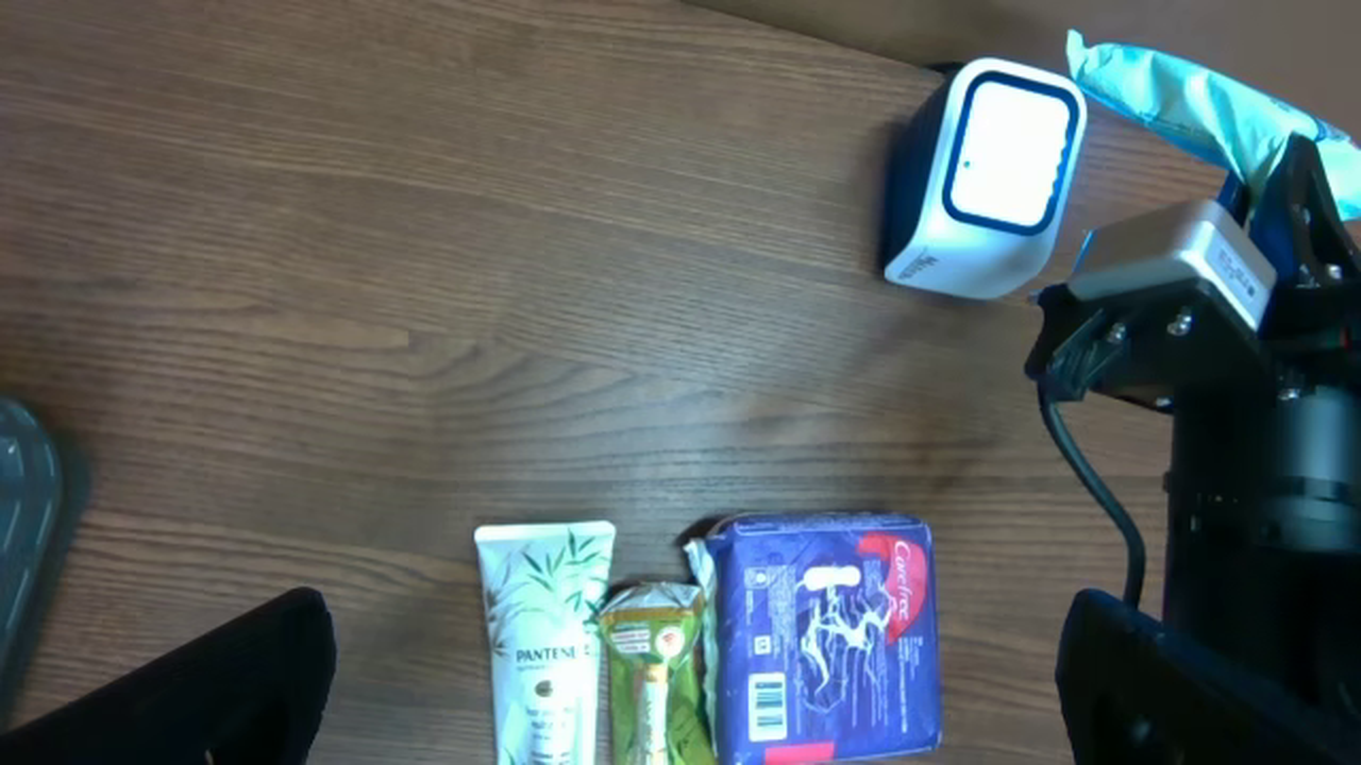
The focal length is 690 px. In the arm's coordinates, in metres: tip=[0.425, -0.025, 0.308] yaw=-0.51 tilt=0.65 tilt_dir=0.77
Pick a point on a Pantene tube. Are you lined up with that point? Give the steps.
Pantene tube: at (545, 562)
Where the gripper would land if lowered straight down: (568, 527)
Error right in the picture ≈ -0.012 m
Error up in the picture ≈ -0.018 m
Picture right, in the arm's axes = (cos(yaw), sin(yaw)) = (cos(-0.51), sin(-0.51)) = (0.873, -0.488)
Picture up, in the arm's axes = (-sin(yaw), cos(yaw)) = (0.488, 0.873)
Move = error right × picture right + error up × picture up = -0.012 × (0.873, -0.488) + (-0.018) × (0.488, 0.873) = (-0.019, -0.010) m
Target = tip + move = (0.425, -0.025) + (-0.019, -0.010) = (0.406, -0.035) m
Length of the move = √((-0.019)² + (-0.010)²) = 0.021 m
Lined up (within 0.02 m)? 0.021 ≥ 0.02, so no
